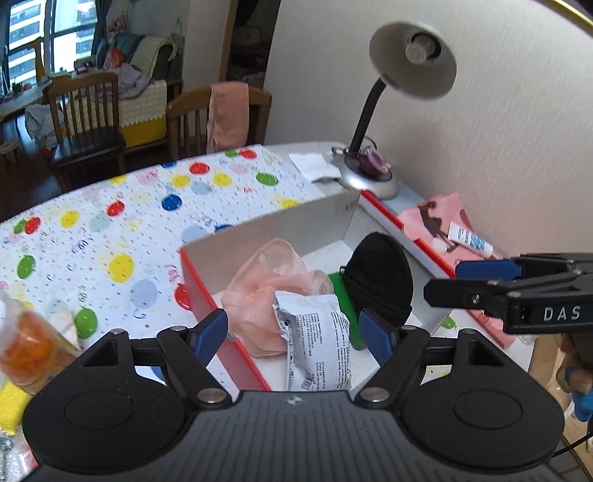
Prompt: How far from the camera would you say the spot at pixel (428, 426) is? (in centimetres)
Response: 4.3 centimetres.

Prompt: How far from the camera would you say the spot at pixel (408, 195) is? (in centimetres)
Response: 62.9 centimetres.

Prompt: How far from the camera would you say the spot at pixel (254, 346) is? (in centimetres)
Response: 27.5 centimetres.

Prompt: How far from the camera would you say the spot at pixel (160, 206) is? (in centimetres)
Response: 43.2 centimetres.

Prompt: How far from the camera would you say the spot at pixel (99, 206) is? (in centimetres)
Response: 40.1 centimetres.

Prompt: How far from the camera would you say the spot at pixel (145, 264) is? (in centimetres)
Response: 34.8 centimetres.

